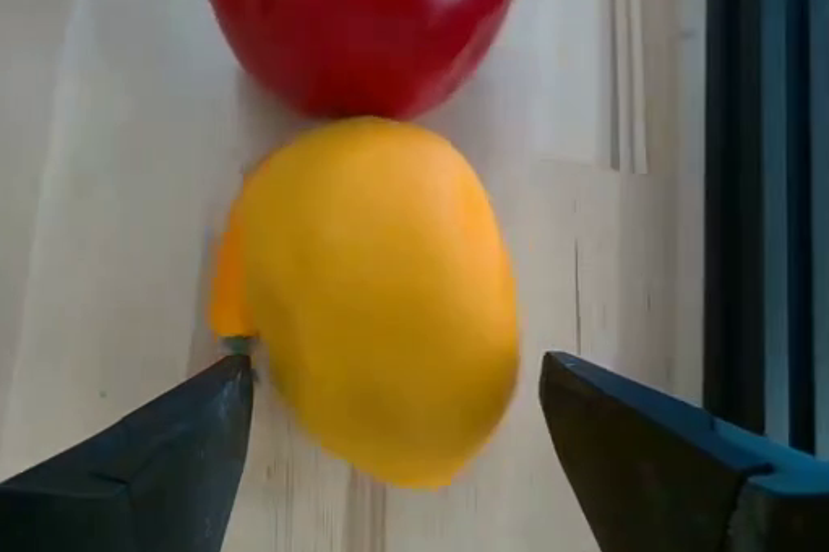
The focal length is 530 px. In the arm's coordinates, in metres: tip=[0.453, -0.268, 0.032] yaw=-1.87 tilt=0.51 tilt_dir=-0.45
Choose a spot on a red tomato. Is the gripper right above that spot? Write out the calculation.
Red tomato: at (360, 39)
Spot straight below the gripper: (407, 375)
Error right in the image: about -0.012 m
Error up in the image: about 0.064 m
Image right, in the arm's axes = (cos(yaw), sin(yaw)) = (cos(-1.87), sin(-1.87)) = (-0.295, -0.956)
Image up, in the arm's axes = (-sin(yaw), cos(yaw)) = (0.956, -0.295)
Move = error right * image right + error up * image up = -0.012 * (-0.295, -0.956) + 0.064 * (0.956, -0.295) = (0.065, -0.007) m
Target = tip + move = (0.453, -0.268) + (0.065, -0.007) = (0.518, -0.275) m
Distance to move = sqrt(0.065^2 + (-0.007)^2) = 0.065 m
Lined up (within 0.02 m)? 0.065 >= 0.02, so no
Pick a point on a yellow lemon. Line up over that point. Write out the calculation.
Yellow lemon: at (377, 301)
Spot straight below the gripper: (407, 375)
Error right in the image: about -0.008 m
Error up in the image: about 0.014 m
Image right, in the arm's axes = (cos(yaw), sin(yaw)) = (cos(-1.87), sin(-1.87)) = (-0.295, -0.956)
Image up, in the arm's axes = (-sin(yaw), cos(yaw)) = (0.956, -0.295)
Move = error right * image right + error up * image up = -0.008 * (-0.295, -0.956) + 0.014 * (0.956, -0.295) = (0.016, 0.004) m
Target = tip + move = (0.453, -0.268) + (0.016, 0.004) = (0.469, -0.264) m
Distance to move = sqrt(0.016^2 + 0.004^2) = 0.016 m
Lined up already (within 0.02 m)? 0.016 < 0.02, so yes
